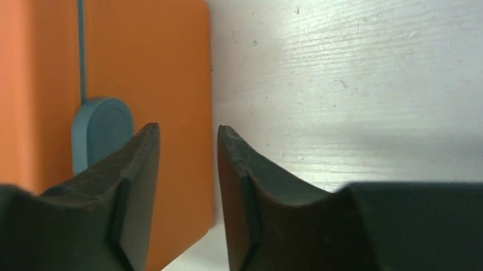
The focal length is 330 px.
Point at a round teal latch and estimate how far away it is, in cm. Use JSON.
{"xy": [102, 132], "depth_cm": 15.8}
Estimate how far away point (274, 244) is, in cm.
5.5
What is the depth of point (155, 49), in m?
0.203
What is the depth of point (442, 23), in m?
0.175
